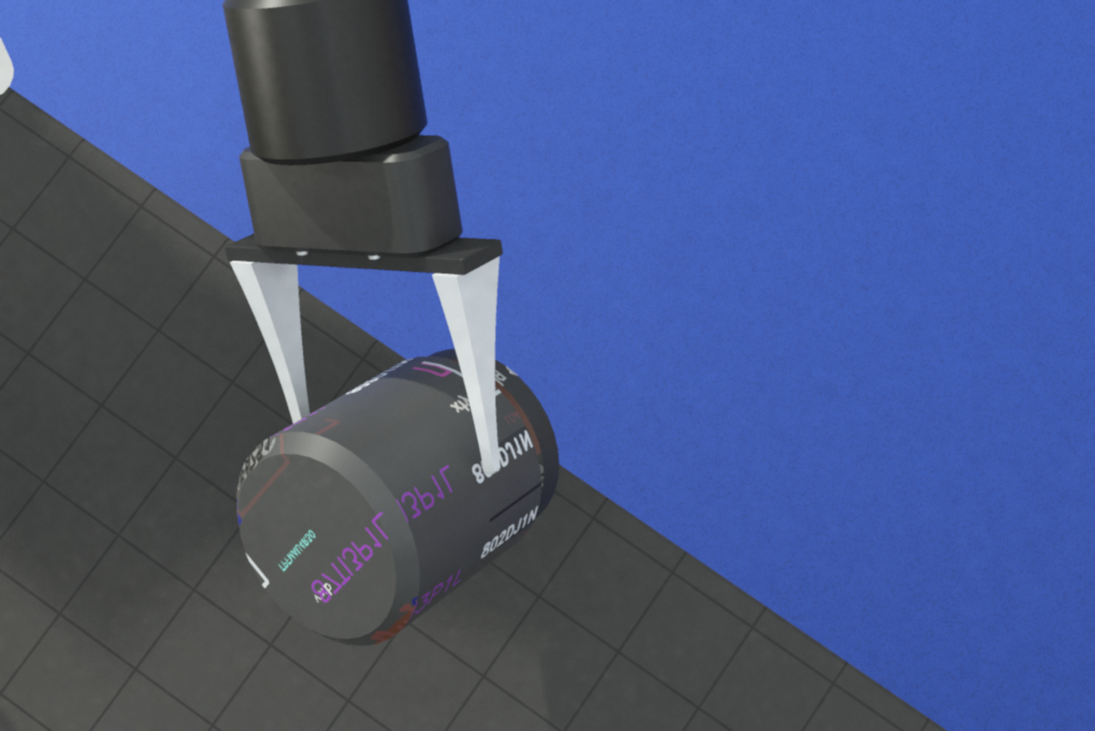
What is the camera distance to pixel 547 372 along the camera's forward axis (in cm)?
161.7

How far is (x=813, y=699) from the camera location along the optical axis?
0.813 meters

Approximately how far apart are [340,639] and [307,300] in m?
0.208

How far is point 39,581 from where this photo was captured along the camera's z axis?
828 mm

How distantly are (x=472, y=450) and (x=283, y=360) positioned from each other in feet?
0.285

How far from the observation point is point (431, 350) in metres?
1.622

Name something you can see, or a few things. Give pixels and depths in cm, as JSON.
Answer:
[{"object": "jar", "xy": [392, 497], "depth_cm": 66.0}]

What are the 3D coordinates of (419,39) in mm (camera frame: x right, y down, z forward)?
(-114, -291, 1683)

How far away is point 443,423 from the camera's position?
694mm

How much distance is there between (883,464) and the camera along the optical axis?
1.596 m

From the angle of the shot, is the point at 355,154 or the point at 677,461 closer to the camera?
the point at 355,154

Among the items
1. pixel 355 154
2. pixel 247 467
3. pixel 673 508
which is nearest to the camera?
pixel 355 154

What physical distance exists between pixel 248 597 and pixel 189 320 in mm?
129

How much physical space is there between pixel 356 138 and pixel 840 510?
1.013 meters

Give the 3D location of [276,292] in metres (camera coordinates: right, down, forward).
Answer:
(-0.103, -0.028, 0.719)

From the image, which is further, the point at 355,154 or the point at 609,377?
the point at 609,377

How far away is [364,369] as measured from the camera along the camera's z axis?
2.778ft

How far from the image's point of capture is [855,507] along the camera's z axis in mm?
1589
